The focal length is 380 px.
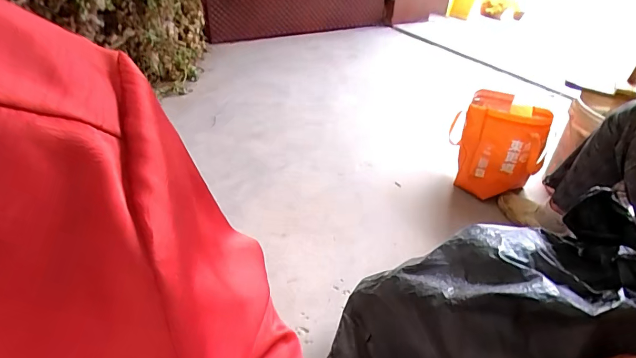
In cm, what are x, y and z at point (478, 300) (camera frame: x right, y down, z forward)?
(24.1, 18.3, 56.1)

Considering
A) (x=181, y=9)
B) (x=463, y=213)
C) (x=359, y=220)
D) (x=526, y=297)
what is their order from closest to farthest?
(x=526, y=297), (x=359, y=220), (x=463, y=213), (x=181, y=9)

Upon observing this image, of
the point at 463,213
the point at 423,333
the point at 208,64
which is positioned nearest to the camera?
the point at 423,333

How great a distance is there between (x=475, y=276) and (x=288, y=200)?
0.730m

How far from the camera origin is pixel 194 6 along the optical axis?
1.852 metres

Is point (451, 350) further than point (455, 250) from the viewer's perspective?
No

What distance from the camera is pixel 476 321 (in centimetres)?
55.5

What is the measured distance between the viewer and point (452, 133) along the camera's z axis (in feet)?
4.568

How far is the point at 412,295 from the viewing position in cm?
64.0

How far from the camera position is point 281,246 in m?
1.017

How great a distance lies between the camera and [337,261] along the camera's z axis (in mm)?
985

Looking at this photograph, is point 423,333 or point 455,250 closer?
point 423,333

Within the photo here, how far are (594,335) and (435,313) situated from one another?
261mm

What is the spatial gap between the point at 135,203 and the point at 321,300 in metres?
0.809

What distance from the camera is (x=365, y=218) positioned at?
3.558 feet

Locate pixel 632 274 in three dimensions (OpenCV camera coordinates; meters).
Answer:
(0.502, 0.153, 0.590)

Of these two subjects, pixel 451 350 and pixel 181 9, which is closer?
pixel 451 350

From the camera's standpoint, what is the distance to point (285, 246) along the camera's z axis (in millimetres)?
1018

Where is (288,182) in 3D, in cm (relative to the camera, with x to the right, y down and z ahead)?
(-10.0, 1.4, 130.6)

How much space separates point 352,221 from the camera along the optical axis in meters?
1.087

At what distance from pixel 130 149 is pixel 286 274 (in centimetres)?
83.3

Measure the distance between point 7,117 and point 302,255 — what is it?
90.3cm

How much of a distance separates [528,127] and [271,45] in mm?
1809
